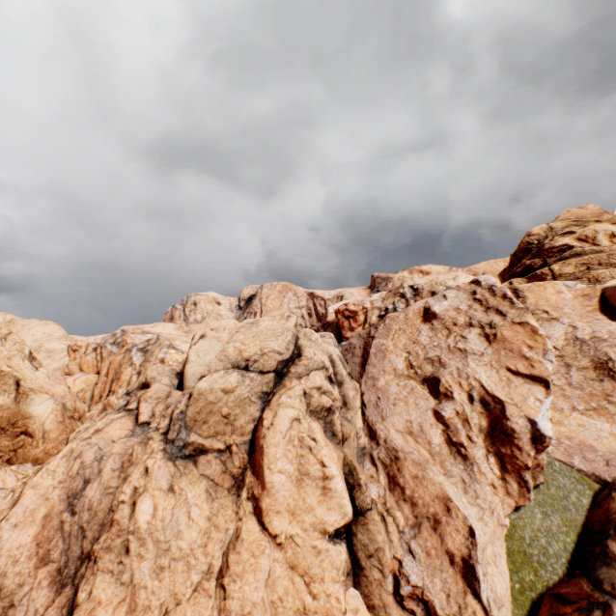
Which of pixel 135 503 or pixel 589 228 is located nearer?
pixel 135 503

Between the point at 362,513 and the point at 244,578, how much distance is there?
9.83 ft

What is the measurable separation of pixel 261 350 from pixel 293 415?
2.21 meters

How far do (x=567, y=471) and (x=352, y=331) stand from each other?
62646 millimetres

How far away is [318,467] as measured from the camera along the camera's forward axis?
653 cm

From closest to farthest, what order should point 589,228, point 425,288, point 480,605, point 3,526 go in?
point 480,605
point 3,526
point 589,228
point 425,288

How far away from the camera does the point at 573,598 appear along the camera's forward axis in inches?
213

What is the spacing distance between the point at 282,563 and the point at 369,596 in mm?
2395

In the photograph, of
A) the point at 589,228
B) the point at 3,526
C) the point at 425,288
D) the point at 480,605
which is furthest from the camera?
the point at 425,288

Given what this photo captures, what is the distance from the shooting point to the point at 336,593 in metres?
5.38

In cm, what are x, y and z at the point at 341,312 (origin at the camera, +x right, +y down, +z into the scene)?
(791, 121, 7331)

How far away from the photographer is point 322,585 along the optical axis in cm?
548

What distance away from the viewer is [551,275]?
42.8ft

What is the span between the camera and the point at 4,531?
6766 mm

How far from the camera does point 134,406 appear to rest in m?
11.1

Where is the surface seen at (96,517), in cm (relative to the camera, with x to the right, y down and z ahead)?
(-524, 519, 763)

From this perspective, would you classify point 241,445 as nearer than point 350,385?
Yes

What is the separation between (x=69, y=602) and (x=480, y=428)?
33.4 ft

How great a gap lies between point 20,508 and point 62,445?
108 ft

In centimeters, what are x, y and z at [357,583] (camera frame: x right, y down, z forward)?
(111, 619, 691)

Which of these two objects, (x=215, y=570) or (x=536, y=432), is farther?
(x=536, y=432)

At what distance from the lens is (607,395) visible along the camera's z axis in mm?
8611

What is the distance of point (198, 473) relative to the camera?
8.07 meters
